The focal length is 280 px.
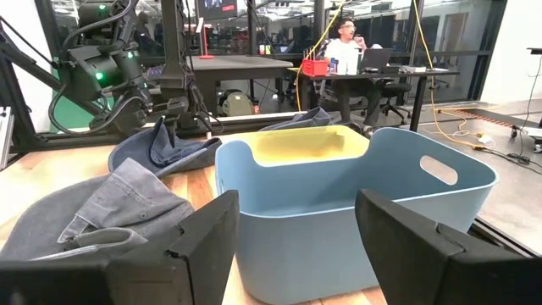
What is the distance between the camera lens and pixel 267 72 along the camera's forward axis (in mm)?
1189

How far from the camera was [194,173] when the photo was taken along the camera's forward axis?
1.765ft

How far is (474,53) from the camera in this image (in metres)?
4.415

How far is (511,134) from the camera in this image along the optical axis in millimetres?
3336

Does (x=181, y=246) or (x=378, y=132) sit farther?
(x=378, y=132)

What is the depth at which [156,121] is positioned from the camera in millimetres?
560

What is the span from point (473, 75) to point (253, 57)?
4662 millimetres

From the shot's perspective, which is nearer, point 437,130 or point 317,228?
point 317,228

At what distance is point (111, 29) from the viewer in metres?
0.445

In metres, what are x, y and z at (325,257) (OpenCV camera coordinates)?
(0.042, 0.089, 0.233)

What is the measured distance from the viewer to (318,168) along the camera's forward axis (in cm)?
40.1

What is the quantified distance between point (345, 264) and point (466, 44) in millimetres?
5449

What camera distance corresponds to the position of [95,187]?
38.9cm

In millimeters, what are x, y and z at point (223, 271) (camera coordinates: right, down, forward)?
(-16, 36, 84)

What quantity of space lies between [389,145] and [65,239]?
439mm

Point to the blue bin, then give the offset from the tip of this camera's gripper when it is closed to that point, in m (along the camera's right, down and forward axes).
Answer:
(305, 246), offset (0.013, 0.056, 0.111)

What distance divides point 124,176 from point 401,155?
15.72 inches

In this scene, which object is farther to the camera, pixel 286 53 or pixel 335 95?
pixel 286 53
